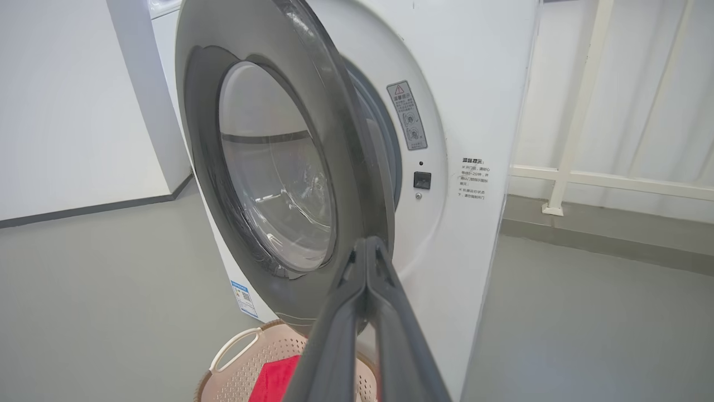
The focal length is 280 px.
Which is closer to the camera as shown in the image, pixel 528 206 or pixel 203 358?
pixel 203 358

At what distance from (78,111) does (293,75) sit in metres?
1.56

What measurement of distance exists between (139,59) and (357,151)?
164.4 centimetres

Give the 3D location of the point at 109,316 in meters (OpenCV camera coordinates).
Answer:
(-0.679, 0.320, 0.720)

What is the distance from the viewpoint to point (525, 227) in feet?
2.87

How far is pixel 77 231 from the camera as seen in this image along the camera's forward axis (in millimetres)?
1196

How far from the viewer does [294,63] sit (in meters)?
0.18

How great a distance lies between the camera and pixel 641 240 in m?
0.75

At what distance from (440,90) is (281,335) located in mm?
506

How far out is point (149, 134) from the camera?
4.466ft

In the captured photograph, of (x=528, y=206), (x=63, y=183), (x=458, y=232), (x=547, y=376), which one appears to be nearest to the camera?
(x=458, y=232)

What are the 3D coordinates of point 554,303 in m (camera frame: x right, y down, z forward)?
(0.487, 0.254, 0.654)

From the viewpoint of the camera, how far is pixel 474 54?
0.781 ft

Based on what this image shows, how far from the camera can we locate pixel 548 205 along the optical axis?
904mm

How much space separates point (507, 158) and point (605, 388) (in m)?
0.54

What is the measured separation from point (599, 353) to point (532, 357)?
0.14 meters

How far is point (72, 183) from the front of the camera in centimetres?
124.3

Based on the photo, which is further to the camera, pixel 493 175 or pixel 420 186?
pixel 420 186

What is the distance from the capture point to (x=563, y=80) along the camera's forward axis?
786mm

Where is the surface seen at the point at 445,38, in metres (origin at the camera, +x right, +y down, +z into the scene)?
(0.082, -0.147, 0.244)

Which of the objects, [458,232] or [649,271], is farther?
[649,271]

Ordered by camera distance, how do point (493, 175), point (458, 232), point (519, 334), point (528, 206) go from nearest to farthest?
point (493, 175) → point (458, 232) → point (519, 334) → point (528, 206)

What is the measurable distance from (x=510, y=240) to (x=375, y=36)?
0.84 m
